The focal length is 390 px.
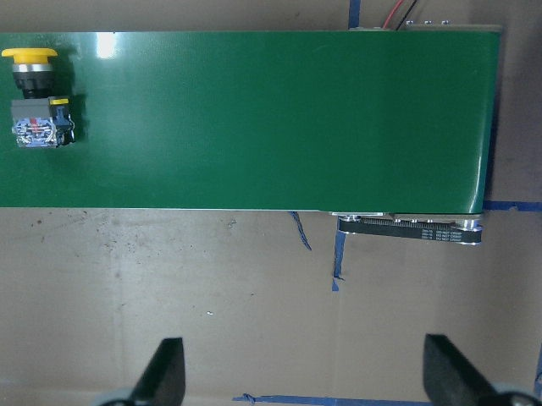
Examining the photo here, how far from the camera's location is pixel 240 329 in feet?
1.474

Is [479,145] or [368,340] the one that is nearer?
[479,145]

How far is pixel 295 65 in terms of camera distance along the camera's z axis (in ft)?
1.070

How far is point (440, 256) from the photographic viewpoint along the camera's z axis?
1.398 feet

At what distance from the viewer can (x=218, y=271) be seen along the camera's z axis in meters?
0.437

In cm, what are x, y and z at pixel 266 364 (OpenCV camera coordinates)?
(-0.7, 18.8, 45.6)

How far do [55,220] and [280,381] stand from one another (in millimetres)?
314

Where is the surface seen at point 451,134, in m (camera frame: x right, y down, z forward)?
(0.151, -0.058, 0.332)

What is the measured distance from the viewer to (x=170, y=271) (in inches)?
17.29

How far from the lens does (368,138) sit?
0.335 metres

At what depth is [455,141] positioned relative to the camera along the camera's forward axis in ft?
1.093

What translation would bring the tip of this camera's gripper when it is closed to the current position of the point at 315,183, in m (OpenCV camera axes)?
(0.026, -0.074, 0.184)

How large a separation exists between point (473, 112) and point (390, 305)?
223 millimetres

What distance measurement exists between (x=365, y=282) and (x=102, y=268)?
293 millimetres

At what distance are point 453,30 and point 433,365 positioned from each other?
0.919ft

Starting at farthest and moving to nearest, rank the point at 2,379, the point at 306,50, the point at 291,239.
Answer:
the point at 2,379 → the point at 291,239 → the point at 306,50

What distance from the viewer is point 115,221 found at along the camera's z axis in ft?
1.414

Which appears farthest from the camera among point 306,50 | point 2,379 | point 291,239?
point 2,379

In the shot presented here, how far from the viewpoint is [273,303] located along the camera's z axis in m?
0.442

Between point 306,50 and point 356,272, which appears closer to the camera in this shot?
point 306,50

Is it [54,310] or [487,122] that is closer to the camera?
[487,122]

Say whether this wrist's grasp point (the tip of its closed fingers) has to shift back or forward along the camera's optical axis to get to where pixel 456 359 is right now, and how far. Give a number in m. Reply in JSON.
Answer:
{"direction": "back", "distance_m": 0.037}

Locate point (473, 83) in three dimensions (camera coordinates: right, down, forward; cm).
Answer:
(16.5, -9.9, 32.3)

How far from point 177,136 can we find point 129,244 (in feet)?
0.519

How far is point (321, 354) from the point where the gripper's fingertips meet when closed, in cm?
31.7

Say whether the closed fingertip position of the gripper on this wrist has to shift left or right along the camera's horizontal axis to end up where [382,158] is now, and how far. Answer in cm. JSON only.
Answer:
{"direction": "right", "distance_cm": 8.2}

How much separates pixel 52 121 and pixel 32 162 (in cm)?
5.9
